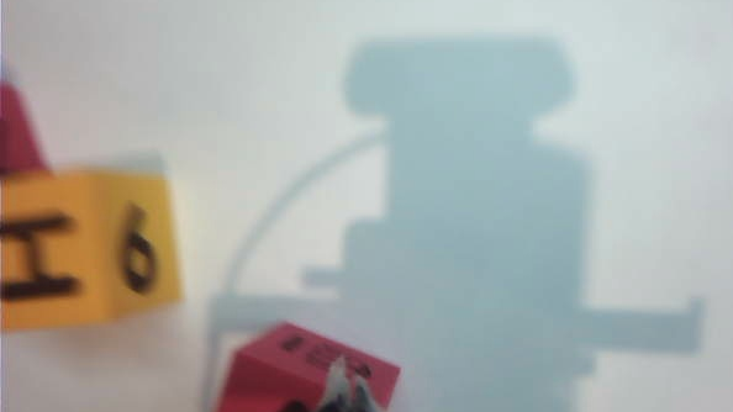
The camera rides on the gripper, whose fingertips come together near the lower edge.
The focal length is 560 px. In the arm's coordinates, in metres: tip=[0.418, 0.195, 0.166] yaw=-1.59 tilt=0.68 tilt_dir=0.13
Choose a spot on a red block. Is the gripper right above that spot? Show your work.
Red block: pixel (20, 154)
Going straight down, the gripper lands at: (419, 312)
Gap right in the image ≈ -0.162 m
Gap up in the image ≈ 0.060 m
Image right, in the arm's axes = (cos(yaw), sin(yaw)) = (cos(-1.59), sin(-1.59)) = (-0.019, -1.000)
Image up, in the arm's axes = (-sin(yaw), cos(yaw)) = (1.000, -0.019)
Move = gap right * image right + gap up * image up = -0.162 * (-0.019, -1.000) + 0.060 * (1.000, -0.019) = (0.063, 0.161) m
New position = tip + move = (0.418, 0.195) + (0.063, 0.161) = (0.481, 0.356) m
Distance to move = sqrt(0.063^2 + 0.161^2) = 0.173 m
Lined up (within 0.02 m)? 0.173 >= 0.02, so no
